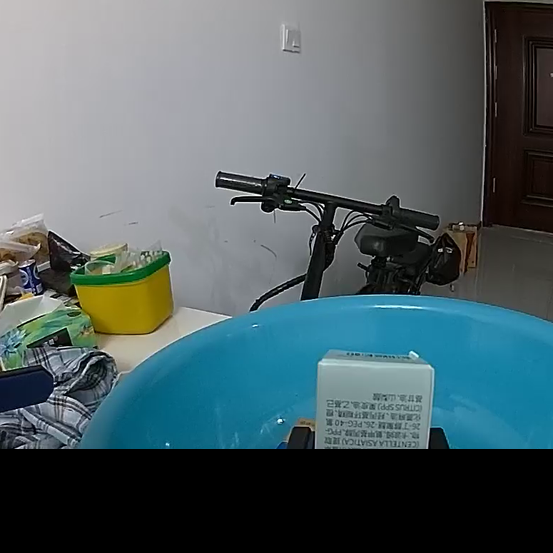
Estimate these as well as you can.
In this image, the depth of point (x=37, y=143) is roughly 0.77m.
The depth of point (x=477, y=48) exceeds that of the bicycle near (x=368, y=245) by 1.98m.
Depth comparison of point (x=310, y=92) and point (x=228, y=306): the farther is point (x=310, y=92).
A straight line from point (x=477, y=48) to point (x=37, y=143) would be 3.50m long.
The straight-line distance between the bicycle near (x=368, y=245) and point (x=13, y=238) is 0.93m.
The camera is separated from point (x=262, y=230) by 1.36m.
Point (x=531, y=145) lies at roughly 3.39m from the camera.
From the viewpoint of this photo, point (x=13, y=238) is 0.67m away.
